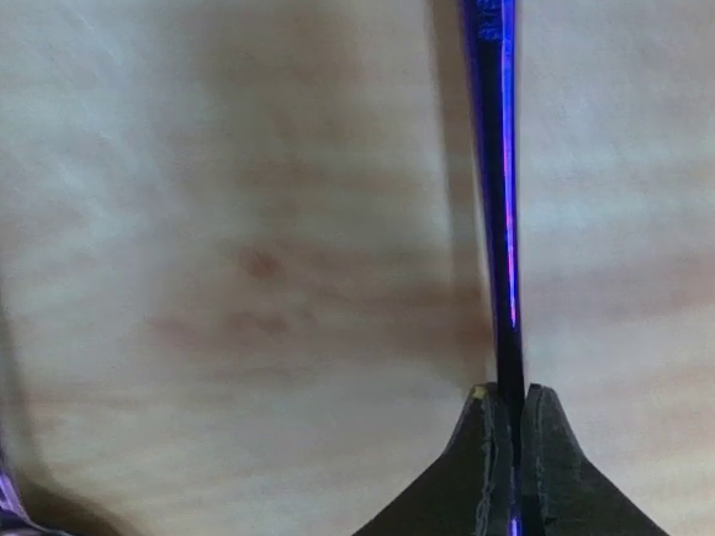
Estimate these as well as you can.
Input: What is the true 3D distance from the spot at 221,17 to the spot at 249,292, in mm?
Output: 44 mm
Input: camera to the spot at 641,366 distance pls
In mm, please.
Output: 153 mm
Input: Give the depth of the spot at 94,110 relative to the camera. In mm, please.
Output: 123 mm
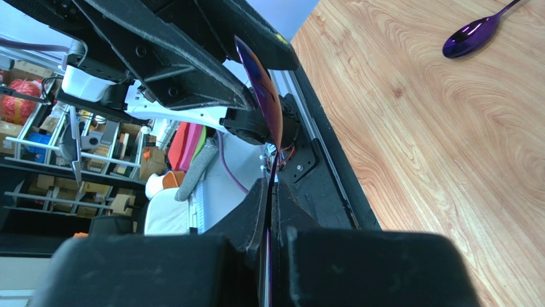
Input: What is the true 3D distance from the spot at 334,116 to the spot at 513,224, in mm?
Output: 285 mm
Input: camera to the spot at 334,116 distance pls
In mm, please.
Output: 478 mm
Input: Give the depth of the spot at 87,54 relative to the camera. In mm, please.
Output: 252 mm
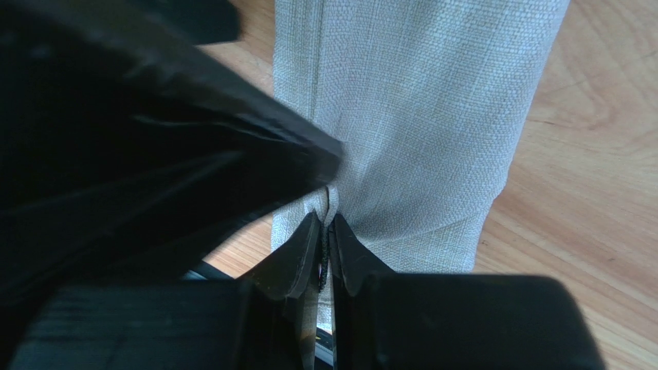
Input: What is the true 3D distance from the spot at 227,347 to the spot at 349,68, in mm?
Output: 112 mm
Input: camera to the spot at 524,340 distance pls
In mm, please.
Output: 30 mm
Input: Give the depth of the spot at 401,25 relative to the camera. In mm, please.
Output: 115 mm
